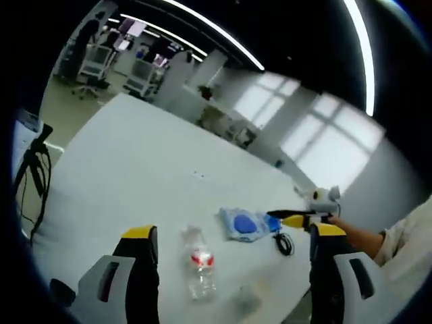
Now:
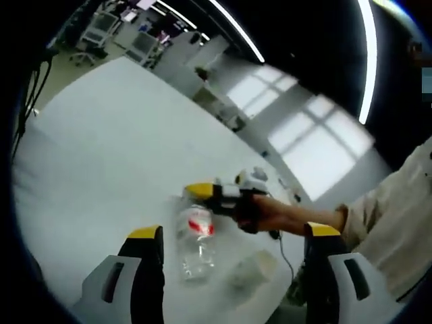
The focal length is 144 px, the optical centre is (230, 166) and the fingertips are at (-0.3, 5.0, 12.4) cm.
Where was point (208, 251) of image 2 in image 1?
[212, 276]
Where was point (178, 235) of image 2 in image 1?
[186, 265]
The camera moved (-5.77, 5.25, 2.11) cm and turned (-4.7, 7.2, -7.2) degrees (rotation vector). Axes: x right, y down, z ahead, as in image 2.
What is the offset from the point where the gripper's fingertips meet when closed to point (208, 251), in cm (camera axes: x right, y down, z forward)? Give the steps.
Match in image 1: (212, 276)
Lens distortion: too large to triangulate
Depth ≈ 23.3 cm
Right of the camera ≈ -4.0 cm
Down from the camera ≈ 15.8 cm
From the fingertips = (right, down, depth) - fingertips = (-4.0, 15.8, 23.3) - (-0.3, 5.0, 12.4) = (-3.7, 10.8, 10.9) cm
Between the fingers? no
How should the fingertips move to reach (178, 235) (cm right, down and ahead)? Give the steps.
Match in image 1: (186, 265)
Lens distortion: too large to triangulate
Depth ≈ 21.4 cm
Right of the camera ≈ -8.9 cm
Down from the camera ≈ 11.7 cm
From the fingertips = (right, down, depth) - fingertips = (-8.9, 11.7, 21.4) - (-0.3, 5.0, 12.4) = (-8.6, 6.7, 9.0) cm
Between the fingers? no
